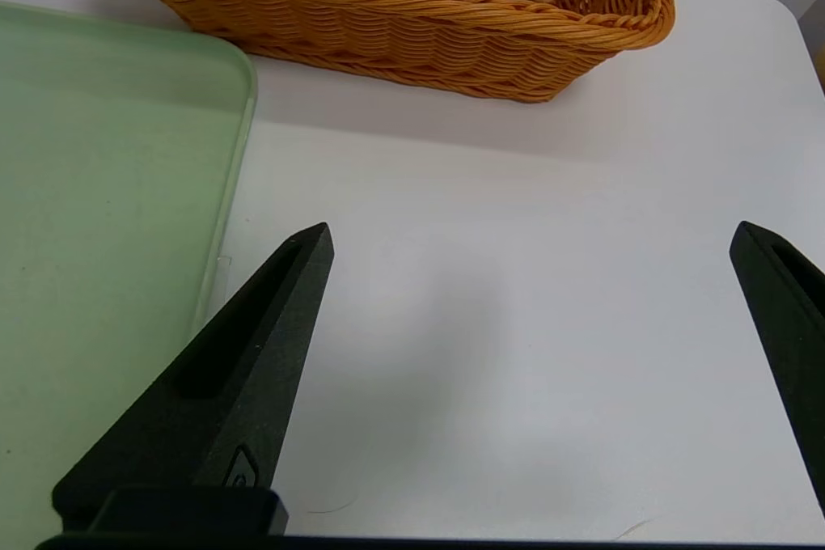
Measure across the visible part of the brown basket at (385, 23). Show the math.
True size ≈ 25.0 cm
Edge pixels: (210, 34), (666, 34)
Size in pixels = 666 - 210 = 456 px
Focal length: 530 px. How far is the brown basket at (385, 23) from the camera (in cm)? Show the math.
Depth = focal length · true size / size in pixels = 530 · 25.0 / 456 = 29.1 cm
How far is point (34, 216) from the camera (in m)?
0.243
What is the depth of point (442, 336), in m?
0.261
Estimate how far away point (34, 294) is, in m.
0.228
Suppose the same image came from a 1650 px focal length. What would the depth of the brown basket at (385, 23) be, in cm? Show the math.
Depth = focal length · true size / size in pixels = 1650 · 25.0 / 456 = 90.5 cm
